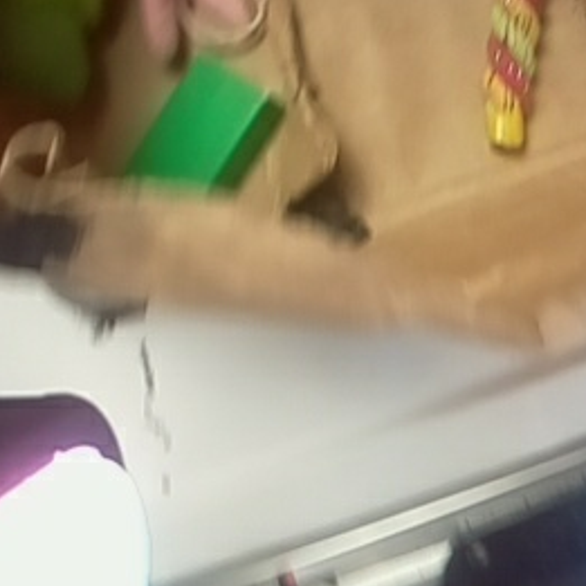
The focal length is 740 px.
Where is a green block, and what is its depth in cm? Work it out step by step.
Position in the image: (216, 124)
Edge pixels: (163, 111), (251, 165)
Size in the image = √((251 - 163)² + (165 - 111)²) = 103 px
Physical size ≈ 3.5 cm
Depth = focal length × physical size / size in the image = 740 × 3.5 / 103 = 25.1 cm
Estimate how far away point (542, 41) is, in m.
0.279
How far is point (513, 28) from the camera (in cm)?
26.2
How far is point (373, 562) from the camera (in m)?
0.267
